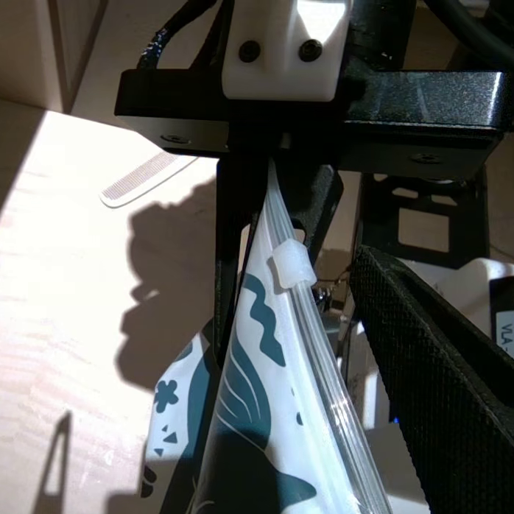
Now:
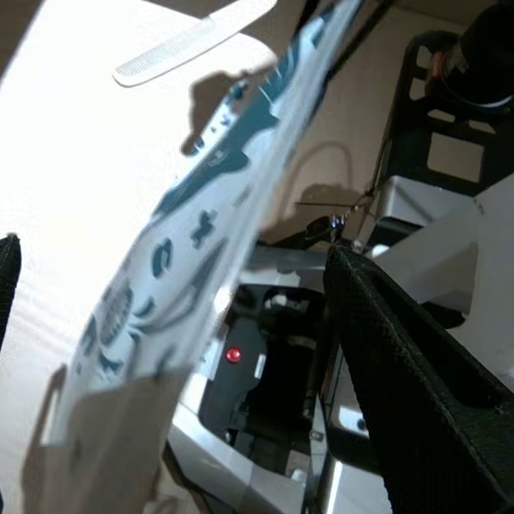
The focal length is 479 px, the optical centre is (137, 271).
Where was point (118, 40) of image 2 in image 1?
[103, 166]
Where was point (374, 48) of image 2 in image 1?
hidden
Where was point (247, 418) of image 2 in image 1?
hidden
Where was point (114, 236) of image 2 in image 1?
[112, 347]
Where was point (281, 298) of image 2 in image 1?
hidden
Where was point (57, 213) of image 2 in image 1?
[58, 331]
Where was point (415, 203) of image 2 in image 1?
hidden
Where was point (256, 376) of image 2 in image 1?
hidden
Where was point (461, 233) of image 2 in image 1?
hidden
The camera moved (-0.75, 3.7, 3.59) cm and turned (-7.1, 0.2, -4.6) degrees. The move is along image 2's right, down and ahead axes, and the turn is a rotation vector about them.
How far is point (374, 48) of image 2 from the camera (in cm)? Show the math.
Match in image 1: hidden, so can't triangulate
Depth by eye ≈ 135.3 cm
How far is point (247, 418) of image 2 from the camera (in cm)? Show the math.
Match in image 1: hidden, so can't triangulate
Depth by eye ≈ 84.3 cm
